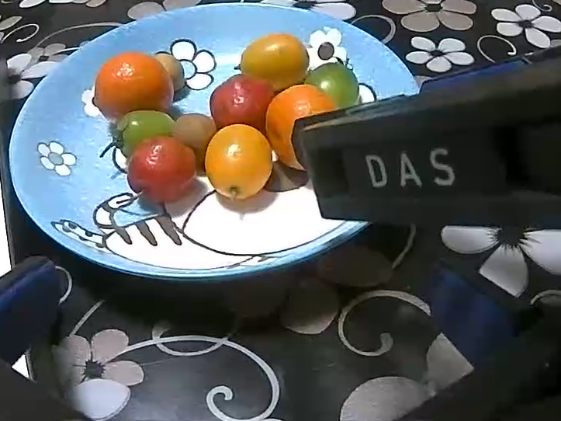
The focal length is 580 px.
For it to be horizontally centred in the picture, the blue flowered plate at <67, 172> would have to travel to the right.
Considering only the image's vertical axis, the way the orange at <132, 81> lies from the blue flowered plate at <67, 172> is up.
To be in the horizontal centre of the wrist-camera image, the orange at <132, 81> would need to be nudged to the right.
